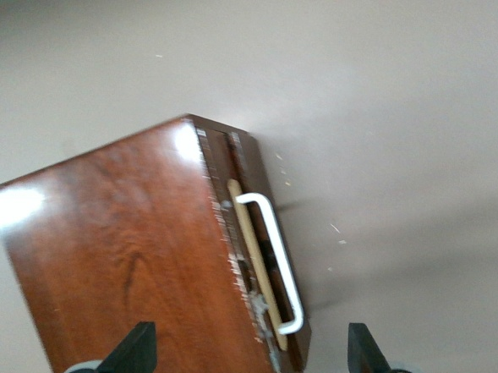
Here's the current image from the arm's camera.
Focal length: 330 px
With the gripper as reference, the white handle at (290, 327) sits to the right.
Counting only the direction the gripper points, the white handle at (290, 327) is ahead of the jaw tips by 19.8 cm.
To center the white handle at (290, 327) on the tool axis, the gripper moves 2.9 cm to the right and 9.2 cm down.
